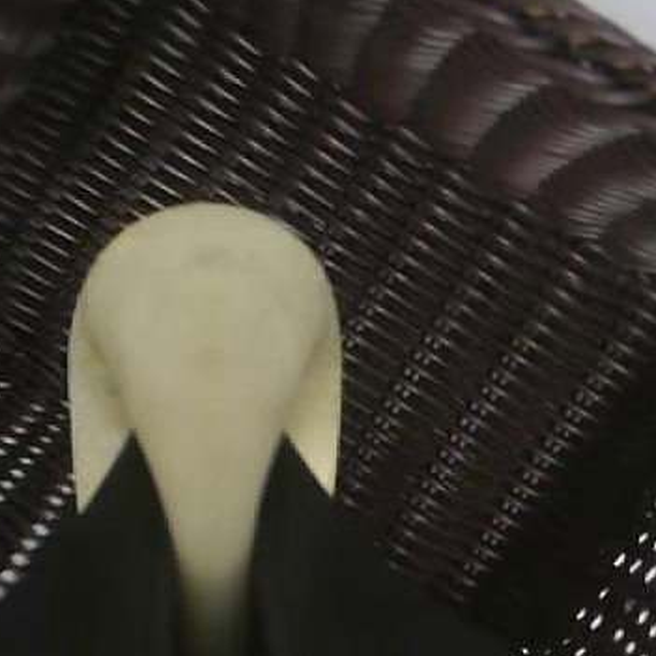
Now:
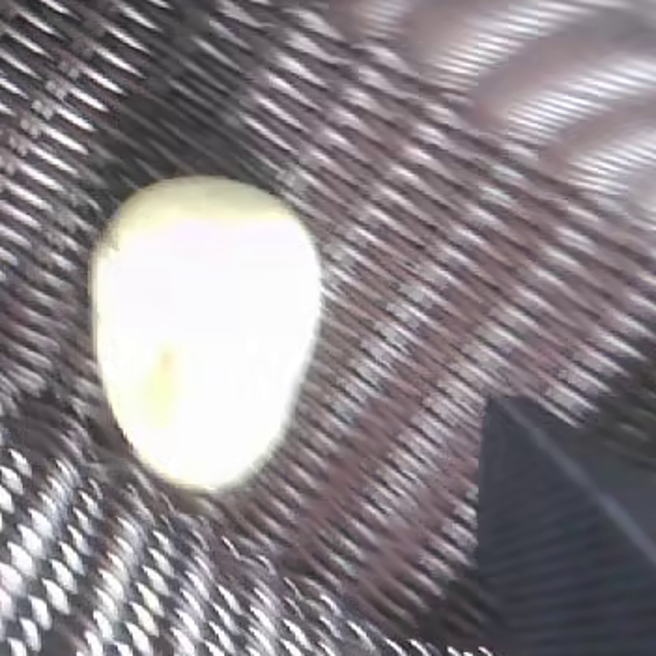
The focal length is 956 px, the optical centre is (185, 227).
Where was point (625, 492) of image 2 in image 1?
on the gripper
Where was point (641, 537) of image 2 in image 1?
on the gripper
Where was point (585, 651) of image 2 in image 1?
on the gripper
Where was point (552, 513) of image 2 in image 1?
on the gripper
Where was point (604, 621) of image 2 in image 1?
on the gripper
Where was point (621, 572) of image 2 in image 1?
on the gripper
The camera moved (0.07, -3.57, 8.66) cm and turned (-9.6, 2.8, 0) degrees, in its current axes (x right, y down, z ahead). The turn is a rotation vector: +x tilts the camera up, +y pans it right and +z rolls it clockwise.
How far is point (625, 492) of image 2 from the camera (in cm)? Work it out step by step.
In image 1: it moves with the camera, so can't triangulate
Estimated depth ≈ 9.3 cm
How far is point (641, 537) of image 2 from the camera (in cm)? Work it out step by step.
In image 1: it moves with the camera, so can't triangulate
Estimated depth ≈ 8.6 cm
